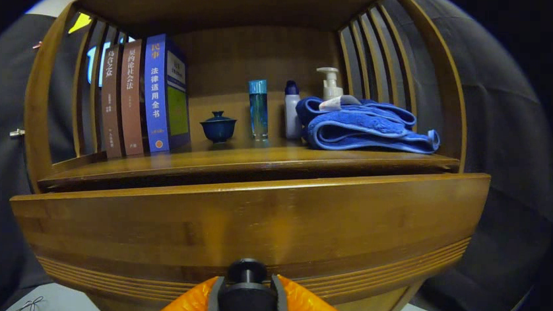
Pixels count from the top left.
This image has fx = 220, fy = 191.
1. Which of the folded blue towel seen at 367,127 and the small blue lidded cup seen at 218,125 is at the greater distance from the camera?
the small blue lidded cup
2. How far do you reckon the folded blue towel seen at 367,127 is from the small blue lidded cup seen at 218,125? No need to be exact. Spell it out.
ten inches
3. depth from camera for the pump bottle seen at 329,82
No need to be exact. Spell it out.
seventeen inches
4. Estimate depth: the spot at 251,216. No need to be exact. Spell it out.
five inches
